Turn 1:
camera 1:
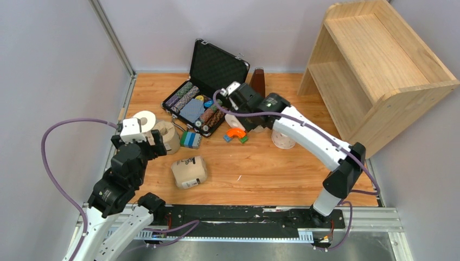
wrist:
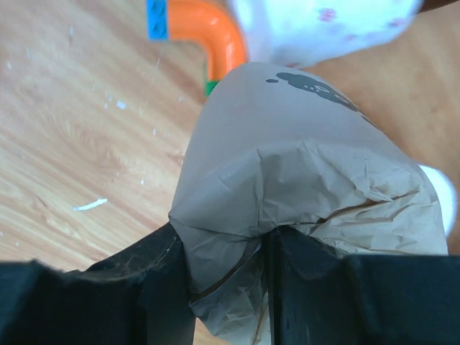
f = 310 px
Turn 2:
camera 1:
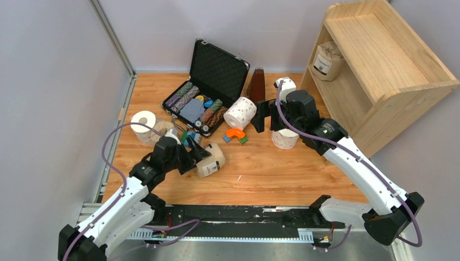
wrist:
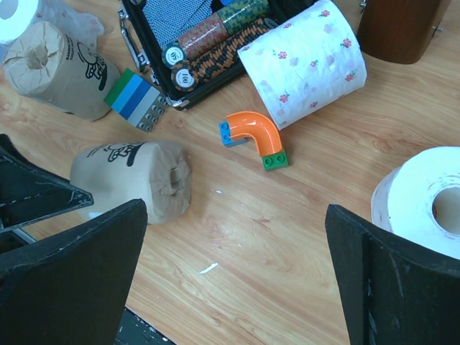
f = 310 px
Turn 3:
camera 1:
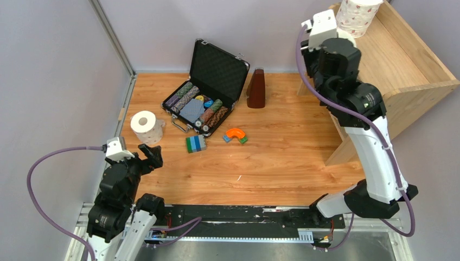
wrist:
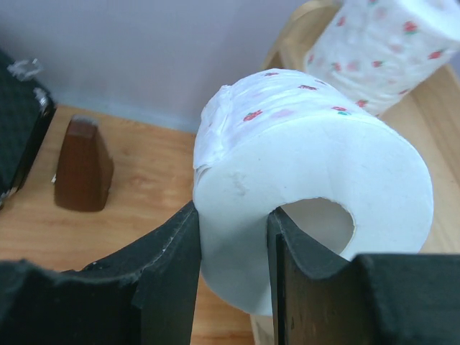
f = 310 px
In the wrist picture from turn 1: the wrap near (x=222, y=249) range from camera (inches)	4
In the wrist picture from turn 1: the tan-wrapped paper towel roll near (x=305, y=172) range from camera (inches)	4
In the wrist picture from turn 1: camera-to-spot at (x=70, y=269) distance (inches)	13
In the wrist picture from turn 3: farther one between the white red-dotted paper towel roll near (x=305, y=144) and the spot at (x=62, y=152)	spot at (x=62, y=152)
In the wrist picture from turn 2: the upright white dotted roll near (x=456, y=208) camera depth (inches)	10
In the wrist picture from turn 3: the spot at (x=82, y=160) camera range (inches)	19
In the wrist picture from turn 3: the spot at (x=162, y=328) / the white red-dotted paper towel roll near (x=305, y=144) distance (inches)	3
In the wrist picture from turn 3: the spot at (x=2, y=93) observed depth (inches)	18
